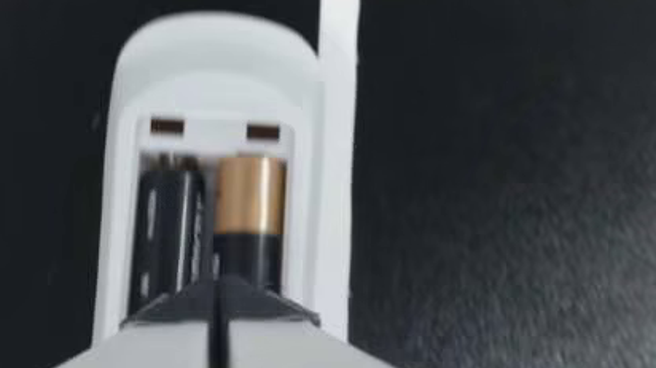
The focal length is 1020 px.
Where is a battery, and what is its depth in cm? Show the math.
Pixel: (171, 188)
Edges: (135, 233), (201, 238)
Apparent size = √((201 − 135)² + (238 − 233)²) = 66 px
Physical size ≈ 1.3 cm
Depth = focal length × physical size ÷ apparent size = 1020 × 1.3 ÷ 66 = 20.1 cm
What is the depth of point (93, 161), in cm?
22.9
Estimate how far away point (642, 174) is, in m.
0.229
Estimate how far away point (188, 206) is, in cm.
20.6
